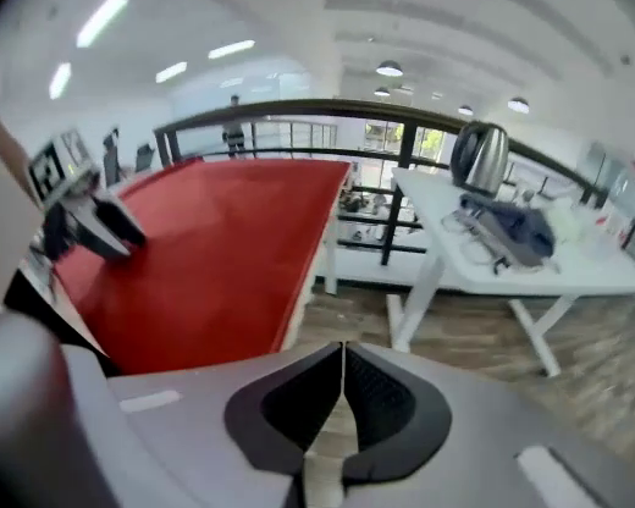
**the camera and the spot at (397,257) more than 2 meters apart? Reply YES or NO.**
NO

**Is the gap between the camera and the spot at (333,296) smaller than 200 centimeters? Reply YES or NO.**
YES

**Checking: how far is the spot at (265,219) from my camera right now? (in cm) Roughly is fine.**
32 centimeters

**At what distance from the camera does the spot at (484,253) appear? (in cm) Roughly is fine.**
18 centimeters

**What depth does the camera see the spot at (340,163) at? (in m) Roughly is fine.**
0.70 meters

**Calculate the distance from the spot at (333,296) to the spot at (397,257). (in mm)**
529 millimeters

